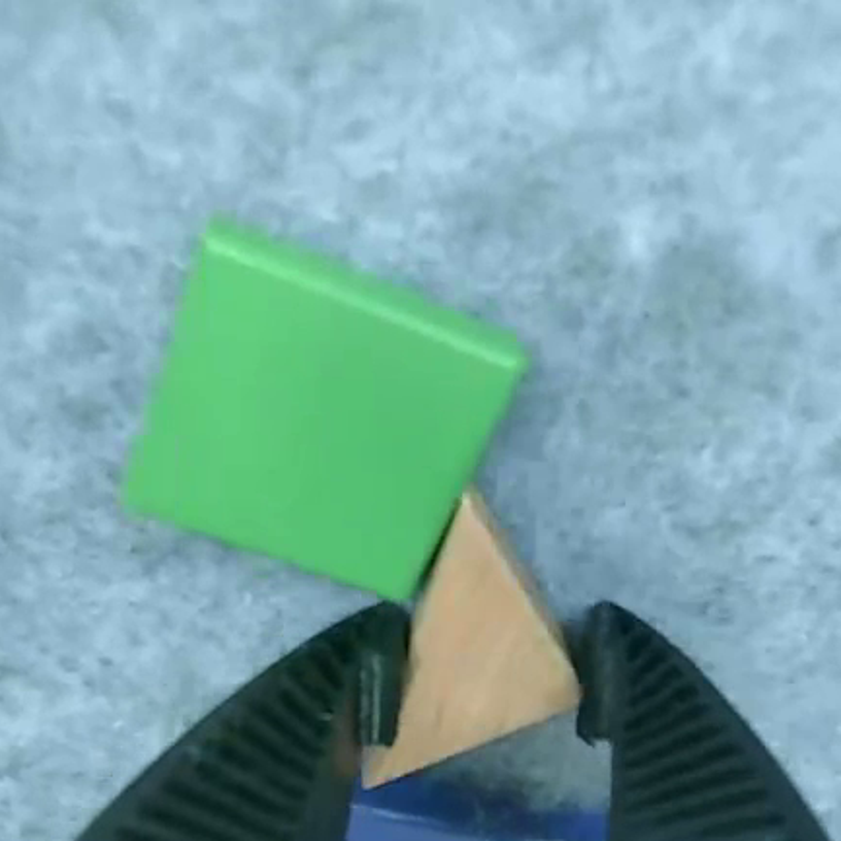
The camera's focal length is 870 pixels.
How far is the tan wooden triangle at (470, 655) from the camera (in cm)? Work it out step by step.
Real span ≈ 2.2 cm
Opposite edges: (412, 635), (577, 692)
Span in pixels = sqrt((577 - 412)^2 + (692 - 635)^2) = 175 px
Depth = focal length * real span / span in pixels = 870 * 2.2 / 175 = 10.9 cm
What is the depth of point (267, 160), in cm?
9.3
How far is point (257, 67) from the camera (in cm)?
8.9
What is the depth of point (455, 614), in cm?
10.5
